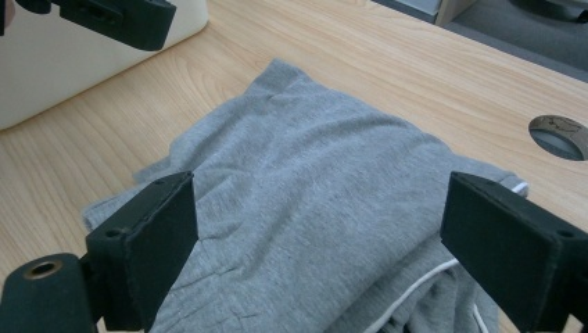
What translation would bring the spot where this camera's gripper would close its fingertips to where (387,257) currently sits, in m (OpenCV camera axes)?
(0.032, 0.033, 0.018)

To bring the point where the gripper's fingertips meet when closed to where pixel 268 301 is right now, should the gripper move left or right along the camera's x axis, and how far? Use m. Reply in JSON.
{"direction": "left", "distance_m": 0.020}

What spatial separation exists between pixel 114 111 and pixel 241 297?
230mm

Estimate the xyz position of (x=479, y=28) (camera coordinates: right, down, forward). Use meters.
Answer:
(0.868, -0.643, 1.395)

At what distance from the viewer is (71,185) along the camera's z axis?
0.234 metres

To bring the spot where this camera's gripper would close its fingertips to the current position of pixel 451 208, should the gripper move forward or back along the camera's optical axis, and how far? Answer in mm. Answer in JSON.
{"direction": "back", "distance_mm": 22}

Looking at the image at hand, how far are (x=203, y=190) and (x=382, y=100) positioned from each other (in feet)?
0.607

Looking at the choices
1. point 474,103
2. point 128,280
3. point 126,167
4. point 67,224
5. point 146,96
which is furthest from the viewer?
point 146,96

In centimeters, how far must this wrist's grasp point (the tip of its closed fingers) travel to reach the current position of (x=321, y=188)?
6.3

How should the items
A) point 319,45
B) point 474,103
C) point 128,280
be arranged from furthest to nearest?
point 319,45 > point 474,103 > point 128,280

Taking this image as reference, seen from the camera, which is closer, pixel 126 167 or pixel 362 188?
pixel 362 188

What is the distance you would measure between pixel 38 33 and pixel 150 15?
0.626ft

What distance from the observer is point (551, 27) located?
137.1cm

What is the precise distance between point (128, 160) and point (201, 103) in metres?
0.082

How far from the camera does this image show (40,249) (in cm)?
20.4

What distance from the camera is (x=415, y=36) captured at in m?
0.336

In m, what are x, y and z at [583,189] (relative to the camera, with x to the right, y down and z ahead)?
(0.209, 0.017, 0.216)

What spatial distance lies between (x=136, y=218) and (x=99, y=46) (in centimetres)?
28.6

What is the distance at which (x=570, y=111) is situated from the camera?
0.261 m

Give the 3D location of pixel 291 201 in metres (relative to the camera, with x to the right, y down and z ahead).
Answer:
(-0.001, 0.020, 0.171)

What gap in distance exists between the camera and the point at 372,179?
169 millimetres

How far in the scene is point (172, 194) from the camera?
80 millimetres

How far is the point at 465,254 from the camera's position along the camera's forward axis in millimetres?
85

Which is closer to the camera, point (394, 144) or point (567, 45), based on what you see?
point (394, 144)

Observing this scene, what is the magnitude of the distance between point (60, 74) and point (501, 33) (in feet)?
5.494

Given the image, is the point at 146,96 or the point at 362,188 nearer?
the point at 362,188

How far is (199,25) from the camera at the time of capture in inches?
13.65
